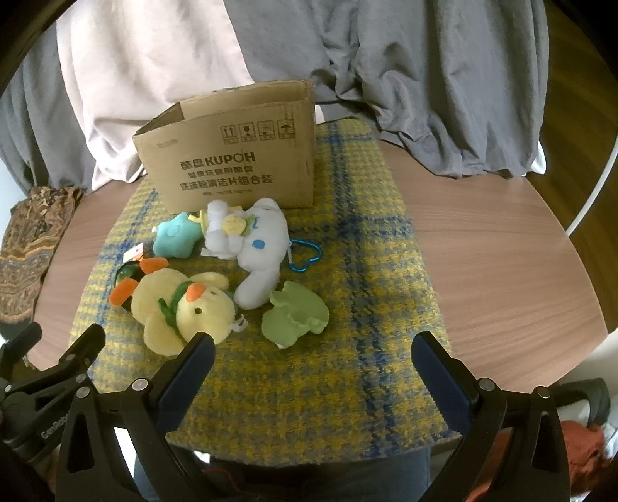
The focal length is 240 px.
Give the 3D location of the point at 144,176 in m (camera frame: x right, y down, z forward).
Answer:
(-0.413, -0.219, 0.447)

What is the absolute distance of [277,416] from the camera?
0.585 feet

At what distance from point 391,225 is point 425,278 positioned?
85 mm

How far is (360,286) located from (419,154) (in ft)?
1.048

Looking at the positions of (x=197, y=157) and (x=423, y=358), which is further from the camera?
(x=197, y=157)

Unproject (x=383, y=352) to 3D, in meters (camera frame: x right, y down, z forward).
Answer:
(0.066, 0.082, 0.207)

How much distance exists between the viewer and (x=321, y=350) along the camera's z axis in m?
0.212

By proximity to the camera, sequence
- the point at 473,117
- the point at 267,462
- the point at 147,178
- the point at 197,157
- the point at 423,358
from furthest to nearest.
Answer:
the point at 147,178, the point at 473,117, the point at 197,157, the point at 267,462, the point at 423,358

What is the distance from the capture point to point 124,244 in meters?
0.310

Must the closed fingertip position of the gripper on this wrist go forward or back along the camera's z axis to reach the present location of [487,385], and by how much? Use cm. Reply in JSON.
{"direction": "back", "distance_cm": 7.1}

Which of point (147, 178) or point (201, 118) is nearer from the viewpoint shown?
point (201, 118)

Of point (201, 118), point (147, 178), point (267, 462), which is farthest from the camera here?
point (147, 178)

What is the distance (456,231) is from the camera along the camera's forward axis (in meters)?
0.299

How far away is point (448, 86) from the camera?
0.272 m

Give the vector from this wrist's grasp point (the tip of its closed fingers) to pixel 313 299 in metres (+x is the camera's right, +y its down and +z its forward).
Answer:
(-0.001, -0.004, 0.093)

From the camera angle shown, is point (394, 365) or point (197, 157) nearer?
point (394, 365)

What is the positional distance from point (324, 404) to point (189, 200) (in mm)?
314

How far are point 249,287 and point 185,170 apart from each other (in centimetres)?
18.2

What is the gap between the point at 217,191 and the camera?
29.5 centimetres

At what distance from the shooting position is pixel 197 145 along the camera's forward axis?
0.231 m

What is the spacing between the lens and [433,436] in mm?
155

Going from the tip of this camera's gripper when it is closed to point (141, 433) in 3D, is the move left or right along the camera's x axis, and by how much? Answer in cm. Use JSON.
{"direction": "left", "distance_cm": 4.8}

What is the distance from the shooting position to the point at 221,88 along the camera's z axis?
392 mm

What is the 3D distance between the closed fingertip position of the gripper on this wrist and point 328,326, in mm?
100

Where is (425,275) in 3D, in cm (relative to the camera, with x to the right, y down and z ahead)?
(13.0, 1.1, 25.3)

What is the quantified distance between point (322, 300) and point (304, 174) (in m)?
0.150

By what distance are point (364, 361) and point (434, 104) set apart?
518mm
